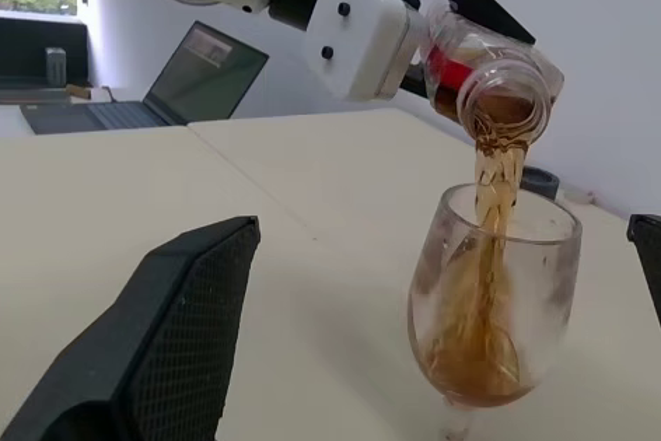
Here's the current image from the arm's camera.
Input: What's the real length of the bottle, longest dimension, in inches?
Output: 2.4 inches.
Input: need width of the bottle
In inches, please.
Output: 1.6 inches.
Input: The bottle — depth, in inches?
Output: 8.7 inches.
